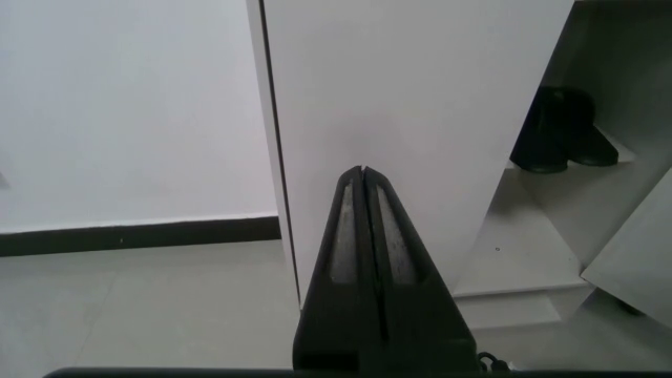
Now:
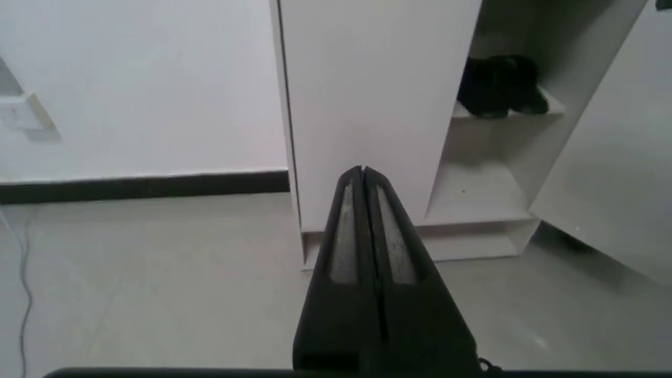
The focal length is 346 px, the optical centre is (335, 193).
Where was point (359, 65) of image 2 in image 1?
[376, 123]
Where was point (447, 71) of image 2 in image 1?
[500, 128]
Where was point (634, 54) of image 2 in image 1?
out of view
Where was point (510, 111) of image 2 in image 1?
[569, 163]
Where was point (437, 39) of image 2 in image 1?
[489, 86]
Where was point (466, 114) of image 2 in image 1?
[511, 166]
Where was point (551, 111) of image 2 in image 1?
[619, 162]
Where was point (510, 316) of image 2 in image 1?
out of view
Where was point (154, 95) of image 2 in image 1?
[119, 135]
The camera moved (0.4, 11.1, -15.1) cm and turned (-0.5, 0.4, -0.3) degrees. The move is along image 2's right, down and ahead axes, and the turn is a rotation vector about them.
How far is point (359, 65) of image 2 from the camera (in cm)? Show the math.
Same point in image 1: (376, 123)
Lens distortion: small
Corrected for the turn = (376, 123) rotated by (0.5, -0.4, 0.3) degrees = (374, 120)
Disparity in y = 120 - 65 = 55 px
Pixels from centre = 120 - 193 = -73 px
Depth = (focal length * move down - pixels from centre * move ahead) / disparity = (346 * 11.1 - (-73) * (-15.1)) / 55 = (3840.6 - 1102.3) / 55 = 2738.3 / 55 = 49.8 cm
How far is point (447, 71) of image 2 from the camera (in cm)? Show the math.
Same point in image 1: (500, 128)
Lens distortion: small
Corrected for the turn = (500, 128) rotated by (0.5, -0.4, 0.3) degrees = (498, 126)
Disparity in y = 126 - 71 = 55 px
Pixels from centre = 126 - 193 = -67 px
Depth = (focal length * move down - pixels from centre * move ahead) / disparity = (346 * 11.1 - (-67) * (-15.1)) / 55 = (3840.6 - 1011.7) / 55 = 2828.9 / 55 = 51.4 cm
